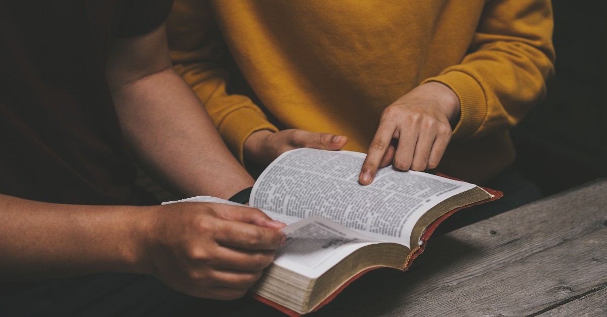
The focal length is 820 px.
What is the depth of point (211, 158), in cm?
87.4
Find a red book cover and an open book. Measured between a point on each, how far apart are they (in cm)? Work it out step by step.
Red book cover: at (407, 260), depth ≈ 68.3 cm
Open book: at (345, 221), depth ≈ 72.3 cm
Difference in the image plane ≈ 5.8 cm
Depth difference = 72.3 - 68.3 = 4.0 cm
Total distance = √(difference in the image plane² + depth difference²) = √(5.8² + 4.0²) = 7.0 cm
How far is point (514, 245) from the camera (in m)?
0.763
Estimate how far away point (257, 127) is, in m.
0.944
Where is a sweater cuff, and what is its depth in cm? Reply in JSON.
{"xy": [466, 101], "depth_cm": 89.2}
